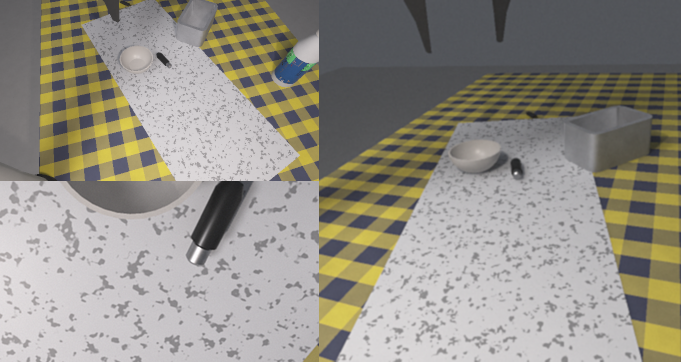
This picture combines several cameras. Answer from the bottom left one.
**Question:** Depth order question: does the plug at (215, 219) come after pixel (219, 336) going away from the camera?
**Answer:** no

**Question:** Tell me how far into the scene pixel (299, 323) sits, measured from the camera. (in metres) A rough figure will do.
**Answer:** around 0.32 metres

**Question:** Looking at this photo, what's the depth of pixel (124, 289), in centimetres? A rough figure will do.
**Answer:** around 31 centimetres

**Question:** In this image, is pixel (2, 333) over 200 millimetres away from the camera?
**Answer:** yes

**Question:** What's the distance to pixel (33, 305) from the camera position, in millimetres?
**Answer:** around 312 millimetres

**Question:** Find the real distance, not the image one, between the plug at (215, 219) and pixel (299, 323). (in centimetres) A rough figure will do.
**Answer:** around 10 centimetres

